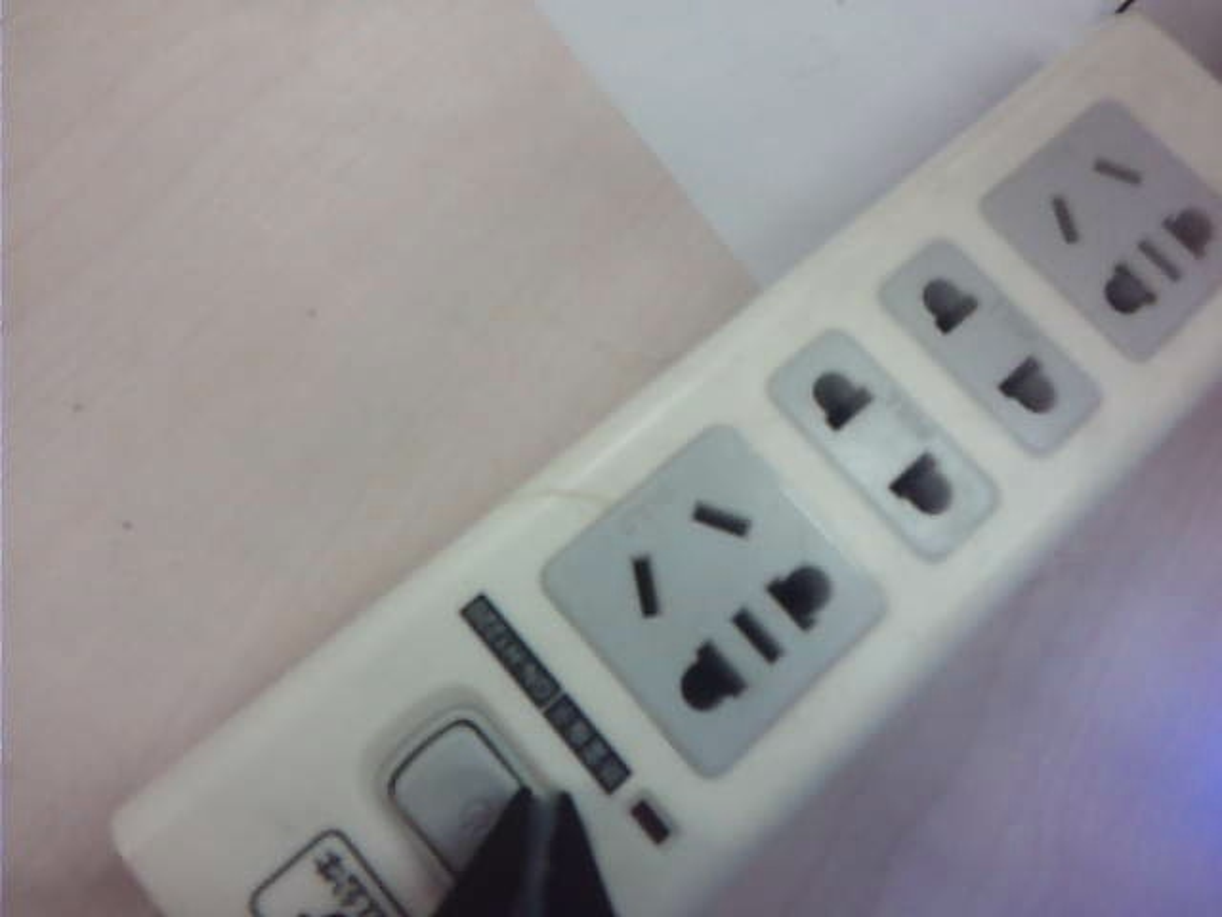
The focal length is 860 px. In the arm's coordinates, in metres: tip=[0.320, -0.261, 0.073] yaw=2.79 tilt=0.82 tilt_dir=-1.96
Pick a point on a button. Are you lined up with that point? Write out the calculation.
Button: pixel (455, 784)
Where the gripper would land if lowered straight down: (545, 803)
Offset right in the picture ≈ -0.010 m
Offset up in the picture ≈ 0.002 m
Picture right, in the arm's axes = (cos(yaw), sin(yaw)) = (cos(2.79), sin(2.79)) = (-0.939, 0.344)
Picture up, in the arm's axes = (-sin(yaw), cos(yaw)) = (-0.344, -0.939)
Move = offset right × picture right + offset up × picture up = -0.010 × (-0.939, 0.344) + 0.002 × (-0.344, -0.939) = (0.009, -0.005) m
New position = tip + move = (0.320, -0.261) + (0.009, -0.005) = (0.329, -0.266) m
Distance to move = √(0.009² + (-0.005)²) = 0.010 m
Lined up (within 0.02 m)? 0.010 < 0.02, so yes
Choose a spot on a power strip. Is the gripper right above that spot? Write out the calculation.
Power strip: pixel (669, 639)
Where the gripper would land if lowered straight down: (545, 803)
Offset right in the picture ≈ 0.014 m
Offset up in the picture ≈ 0.019 m
Picture right, in the arm's axes = (cos(yaw), sin(yaw)) = (cos(2.79), sin(2.79)) = (-0.939, 0.344)
Picture up, in the arm's axes = (-sin(yaw), cos(yaw)) = (-0.344, -0.939)
Move = offset right × picture right + offset up × picture up = 0.014 × (-0.939, 0.344) + 0.019 × (-0.344, -0.939) = (-0.020, -0.013) m
New position = tip + move = (0.320, -0.261) + (-0.020, -0.013) = (0.300, -0.274) m
Distance to move = √((-0.020)² + (-0.013)²) = 0.024 m
Lined up (within 0.02 m)? 0.024 ≥ 0.02, so no
